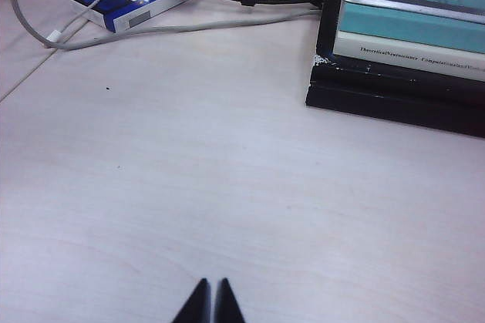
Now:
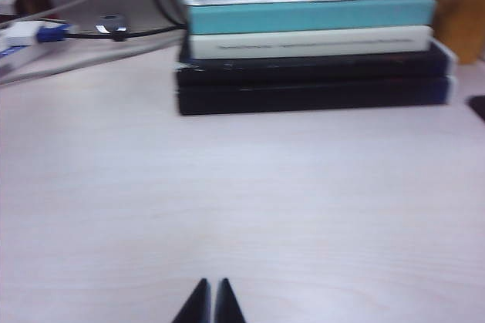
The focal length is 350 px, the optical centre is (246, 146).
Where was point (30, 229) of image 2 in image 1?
[183, 190]
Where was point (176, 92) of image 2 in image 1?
[309, 83]
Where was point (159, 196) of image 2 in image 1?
[289, 187]
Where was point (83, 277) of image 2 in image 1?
[230, 247]
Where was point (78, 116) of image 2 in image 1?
[213, 85]
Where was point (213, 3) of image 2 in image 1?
[368, 3]
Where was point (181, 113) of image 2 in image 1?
[306, 103]
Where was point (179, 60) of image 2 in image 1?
[318, 53]
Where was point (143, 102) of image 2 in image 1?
[270, 82]
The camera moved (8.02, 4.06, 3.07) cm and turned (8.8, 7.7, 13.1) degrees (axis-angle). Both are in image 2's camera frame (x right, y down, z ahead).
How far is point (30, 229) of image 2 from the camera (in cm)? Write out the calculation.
Match in image 1: (183, 190)
Lens distortion: small
With the camera's turn undone = (183, 190) rotated by (-8.8, -7.7, -13.1) degrees = (149, 268)
Shift in x = 149 - 30 = 119 px
Pixels from centre = 149 - 246 = -97 px
Depth = (focal length · move right - pixels from centre · move ahead) / shift = (350 · 8.02 - (-97) · 3.07) / 119 = (2807 - (-297.79)) / 119 = 3104.79 / 119 = 26.1 cm
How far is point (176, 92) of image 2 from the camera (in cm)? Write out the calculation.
Match in image 1: (309, 83)
Lens distortion: small
With the camera's turn undone = (309, 83) rotated by (-8.8, -7.7, -13.1) degrees = (252, 131)
Shift in x = 252 - 176 = 76 px
Pixels from centre = 252 - 246 = 6 px
Depth = (focal length · move right - pixels from centre · move ahead) / shift = (350 · 8.02 - 6 · 3.07) / 76 = (2807 - 18.42) / 76 = 2788.58 / 76 = 36.7 cm
